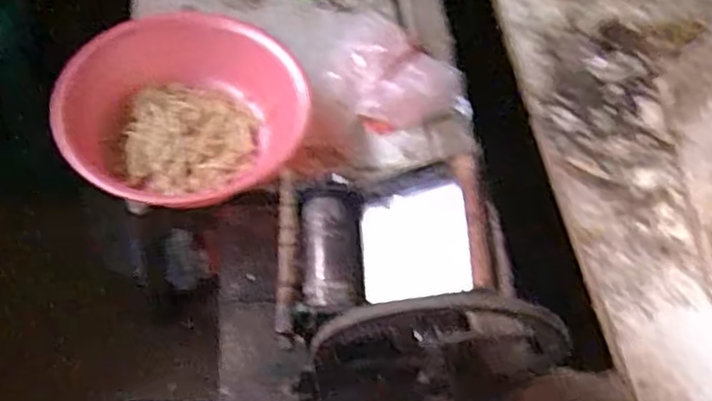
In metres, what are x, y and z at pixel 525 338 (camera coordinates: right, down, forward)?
(0.165, 0.141, 0.710)

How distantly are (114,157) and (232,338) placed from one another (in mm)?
428

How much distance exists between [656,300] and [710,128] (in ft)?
1.014

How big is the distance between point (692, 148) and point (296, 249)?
0.760 m

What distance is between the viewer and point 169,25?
3.949 ft

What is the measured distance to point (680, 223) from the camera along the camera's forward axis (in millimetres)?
1183

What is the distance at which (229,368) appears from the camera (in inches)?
37.99

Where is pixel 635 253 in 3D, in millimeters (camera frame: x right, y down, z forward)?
(427, 87, 1149)

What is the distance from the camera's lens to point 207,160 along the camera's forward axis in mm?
1159

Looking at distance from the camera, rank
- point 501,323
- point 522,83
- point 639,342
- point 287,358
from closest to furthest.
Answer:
point 501,323
point 287,358
point 639,342
point 522,83

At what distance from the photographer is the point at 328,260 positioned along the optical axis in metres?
0.785

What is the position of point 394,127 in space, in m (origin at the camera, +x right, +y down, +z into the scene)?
(0.061, -0.132, 1.276)

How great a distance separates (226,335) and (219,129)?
0.412 meters

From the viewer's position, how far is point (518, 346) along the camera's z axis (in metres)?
0.721

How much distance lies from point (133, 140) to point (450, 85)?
0.593 meters

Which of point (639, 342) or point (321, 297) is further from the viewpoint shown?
point (639, 342)

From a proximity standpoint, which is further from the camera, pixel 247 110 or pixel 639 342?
pixel 247 110

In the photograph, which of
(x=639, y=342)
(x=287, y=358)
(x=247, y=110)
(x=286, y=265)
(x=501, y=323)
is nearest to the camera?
(x=501, y=323)

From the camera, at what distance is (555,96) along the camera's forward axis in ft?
4.423

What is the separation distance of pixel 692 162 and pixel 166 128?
0.886 metres

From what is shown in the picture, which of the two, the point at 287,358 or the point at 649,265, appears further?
the point at 649,265

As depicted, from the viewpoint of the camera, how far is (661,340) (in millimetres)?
1057

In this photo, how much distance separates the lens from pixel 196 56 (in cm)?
123.3
